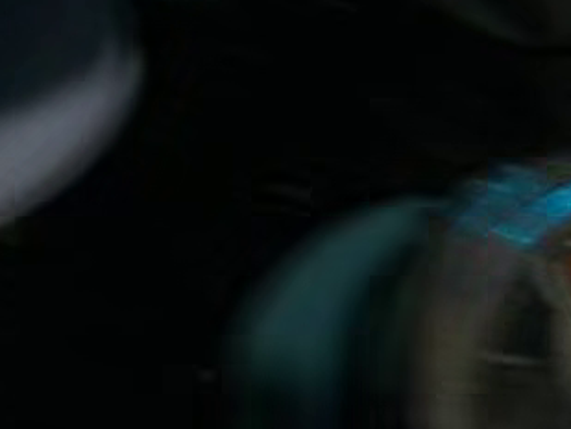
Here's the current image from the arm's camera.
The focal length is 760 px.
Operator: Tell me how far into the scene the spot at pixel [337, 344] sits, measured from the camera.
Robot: 191 millimeters or so.
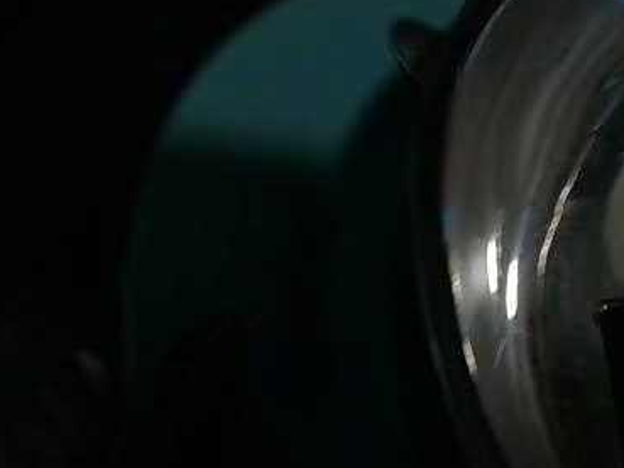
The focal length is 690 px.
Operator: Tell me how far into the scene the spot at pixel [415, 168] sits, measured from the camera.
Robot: 95 millimeters or so.
